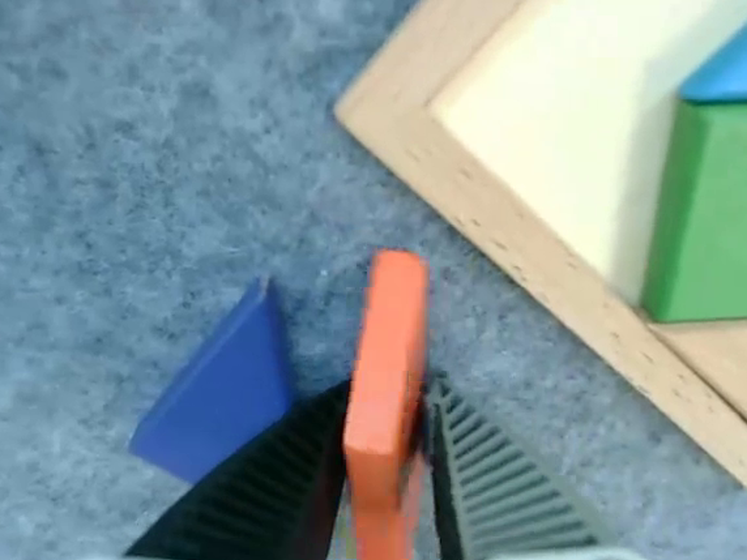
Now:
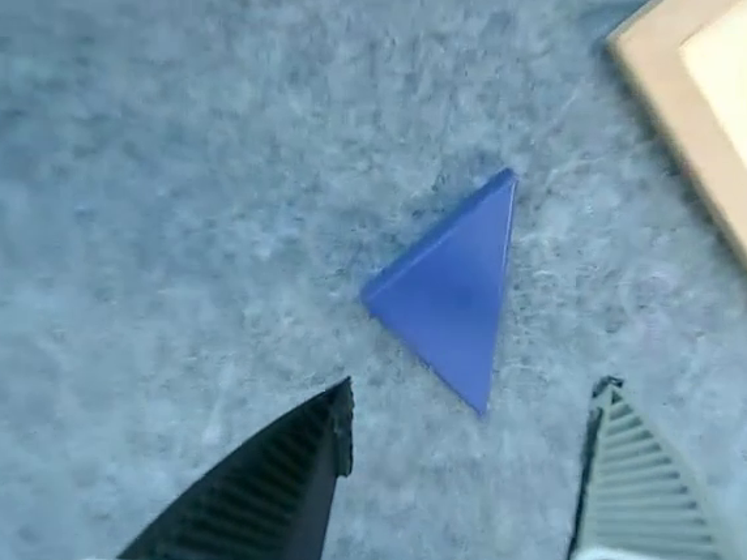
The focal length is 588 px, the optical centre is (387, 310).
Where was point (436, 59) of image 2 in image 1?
[130, 156]
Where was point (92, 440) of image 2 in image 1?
out of view
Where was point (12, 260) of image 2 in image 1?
out of view
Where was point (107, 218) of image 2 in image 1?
out of view
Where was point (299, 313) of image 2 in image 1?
[77, 455]
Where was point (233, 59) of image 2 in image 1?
out of view
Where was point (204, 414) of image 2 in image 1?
[17, 559]
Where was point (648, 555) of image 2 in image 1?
on the gripper
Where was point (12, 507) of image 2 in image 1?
out of view
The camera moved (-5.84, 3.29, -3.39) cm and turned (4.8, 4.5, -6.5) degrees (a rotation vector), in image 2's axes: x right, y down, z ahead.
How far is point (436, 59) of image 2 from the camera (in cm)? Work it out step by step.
Same point in image 1: (130, 156)
Lens distortion: small
With the camera's turn undone = (130, 156) rotated by (-4.8, -4.5, 6.5) degrees = (96, 172)
Parallax in x = 96 − 436 = -340 px
Pixels from centre = 96 − 387 = -291 px
Depth = (focal length × move right − pixels from centre × move ahead) ÷ parallax = (588 × (-5.84) − (-291) × (-3.39)) ÷ (-340) = (-3433.92 − 986.49) ÷ (-340) = -4420.41 ÷ (-340) = 13.0 cm
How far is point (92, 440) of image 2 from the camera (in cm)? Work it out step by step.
Same point in image 1: out of view, so can't triangulate
Depth ≈ 17.1 cm
